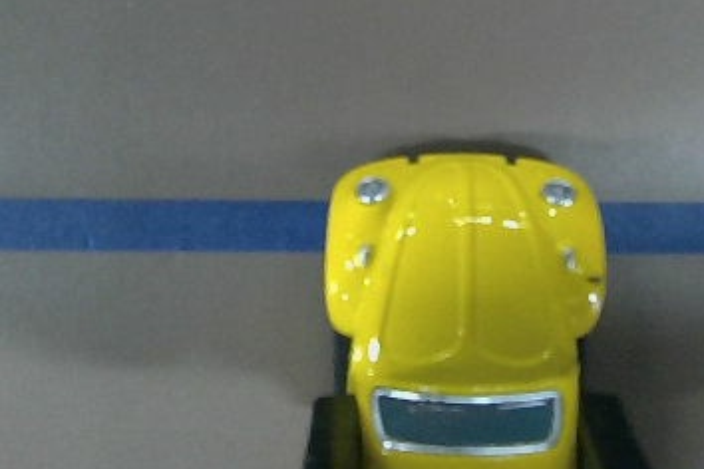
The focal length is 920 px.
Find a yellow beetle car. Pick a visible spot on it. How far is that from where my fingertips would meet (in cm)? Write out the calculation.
Where the fingertips would meet: at (474, 443), depth ≈ 16.0 cm
Yellow beetle car: at (466, 257), depth ≈ 15.0 cm
Forward = object depth − fingertip depth = 15.0 − 16.0 = -1.0 cm
Right of the fingertips ≈ -0.2 cm
Down from the fingertips ≈ -3.4 cm
Straight-line distance = √(forward² + right² + down²) = √((-1.0)² + (-0.2)² + (-3.4)²) = 3.5 cm
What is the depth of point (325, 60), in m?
0.176
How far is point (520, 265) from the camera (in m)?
0.149
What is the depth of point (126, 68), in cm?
17.5
